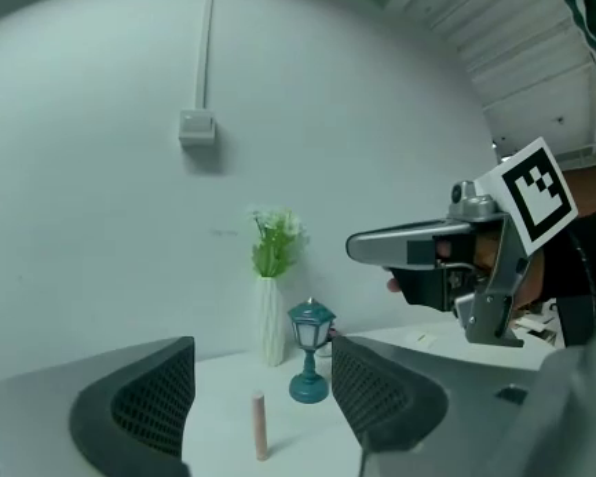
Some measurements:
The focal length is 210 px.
Query: Range to the stick @ (260,426)?
[A] 20.1 centimetres
[B] 37.6 centimetres
[C] 70.5 centimetres
[D] 10.7 centimetres
Result: A
Query: What's the camera's distance to the spot at pixel (236,277)?
[A] 107.3 centimetres
[B] 22.7 centimetres
[C] 49.4 centimetres
[D] 10.5 centimetres
Result: C
Query: Say the depth of the spot at pixel (238,326).
[A] 69.2 centimetres
[B] 49.1 centimetres
[C] 34.9 centimetres
[D] 97.5 centimetres
Result: B
Query: How far from the camera would you say the spot at pixel (387,177) is?
[A] 71.6 centimetres
[B] 133.3 centimetres
[C] 248.1 centimetres
[D] 461.6 centimetres
Result: A
Query: What's the distance between the stick @ (260,426) and the spot at pixel (236,277)?
[A] 15.9 centimetres
[B] 34.2 centimetres
[C] 73.4 centimetres
Result: B
Query: What depth would a depth sensor at the camera report for the spot at pixel (375,356)?
[A] 6.7 centimetres
[B] 3.5 centimetres
[C] 12.9 centimetres
[D] 25.0 centimetres
Result: A
Query: How far do you reckon the spot at pixel (238,326) is from the spot at pixel (333,207)?
[A] 19.3 centimetres
[B] 42.4 centimetres
[C] 8.8 centimetres
Result: B
